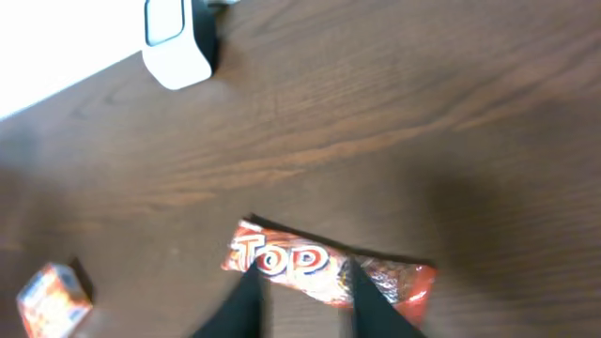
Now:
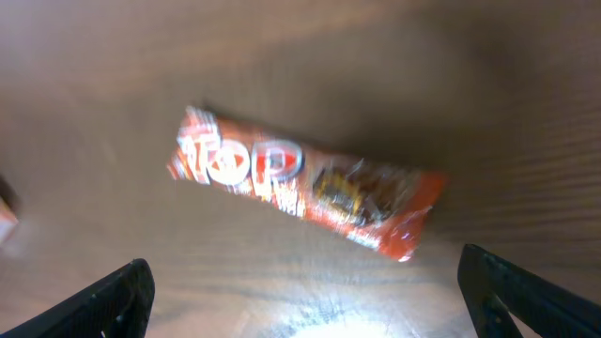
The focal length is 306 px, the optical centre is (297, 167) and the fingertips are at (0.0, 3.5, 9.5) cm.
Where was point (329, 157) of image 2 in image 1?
[347, 257]
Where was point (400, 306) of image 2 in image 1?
out of view
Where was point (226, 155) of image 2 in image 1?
[269, 255]
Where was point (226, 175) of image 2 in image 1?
[267, 269]
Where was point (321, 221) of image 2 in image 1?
[343, 304]
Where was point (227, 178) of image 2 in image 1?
[268, 271]
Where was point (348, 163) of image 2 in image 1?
[362, 262]
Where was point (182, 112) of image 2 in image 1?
[235, 223]
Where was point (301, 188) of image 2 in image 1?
[326, 279]
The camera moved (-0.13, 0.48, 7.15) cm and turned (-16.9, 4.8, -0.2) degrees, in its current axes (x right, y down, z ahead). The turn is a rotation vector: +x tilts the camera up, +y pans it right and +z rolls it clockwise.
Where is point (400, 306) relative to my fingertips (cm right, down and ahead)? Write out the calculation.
In image 1: out of view, so can't triangulate
Estimated depth: about 17.2 cm
Right of the camera = (x - centre x) * depth / focal length = (400 - 297) * 17.2 / 306 = 5.8 cm
Down from the camera = (y - centre y) * depth / focal length = (306 - 167) * 17.2 / 306 = 7.8 cm
Offset = (right, down, depth) - fingertips = (5.8, 7.8, 17.2) - (0.0, 3.5, 9.5) = (5.8, 4.3, 7.7) cm
Between the fingers? no
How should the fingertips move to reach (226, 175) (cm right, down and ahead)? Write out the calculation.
In image 1: (267, 269)
Lens distortion: small
With the camera's turn undone = (267, 269) rotated by (16.9, -4.8, 0.2) degrees = (243, 176)
Parallax in x = 243 - 226 = 17 px
Pixels from centre = 243 - 297 = -54 px
Depth = (focal length * move right - pixels from centre * move ahead) / parallax = (306 * (-0.13) - (-54) * 7.15) / 17 = (-39.78 - (-386.1)) / 17 = 346.32 / 17 = 20.4 cm
Right of the camera = (x - centre x) * depth / focal length = (226 - 297) * 20.4 / 306 = -4.7 cm
Down from the camera = (y - centre y) * depth / focal length = (175 - 167) * 20.4 / 306 = 0.5 cm
Offset = (right, down, depth) - fingertips = (-4.7, 0.5, 20.4) - (0.0, 3.5, 9.5) = (-4.7, -3.0, 10.9) cm
Between the fingers? no
